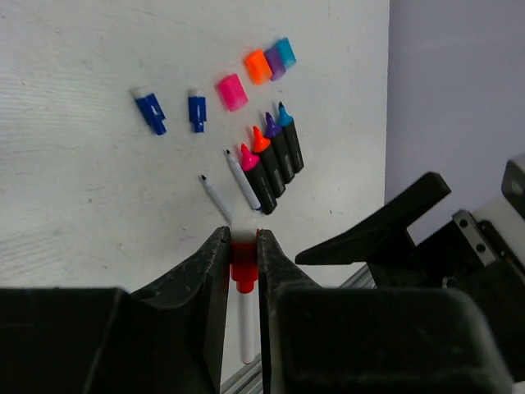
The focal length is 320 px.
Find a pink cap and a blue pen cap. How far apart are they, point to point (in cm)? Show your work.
Pink cap: pixel (230, 89), depth ≈ 32.7 cm
Blue pen cap: pixel (283, 45), depth ≈ 38.7 cm
Gap in the image plane ≈ 9.5 cm
Depth gap = 38.7 − 32.7 = 6.0 cm
Straight-line distance = √(gap in the image plane² + depth gap²) = √(9.5² + 6.0²) = 11.2 cm
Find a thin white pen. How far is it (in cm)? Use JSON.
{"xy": [238, 171], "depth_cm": 35.5}
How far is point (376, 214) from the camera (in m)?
0.249
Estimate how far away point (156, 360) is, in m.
0.052
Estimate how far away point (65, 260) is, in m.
0.231
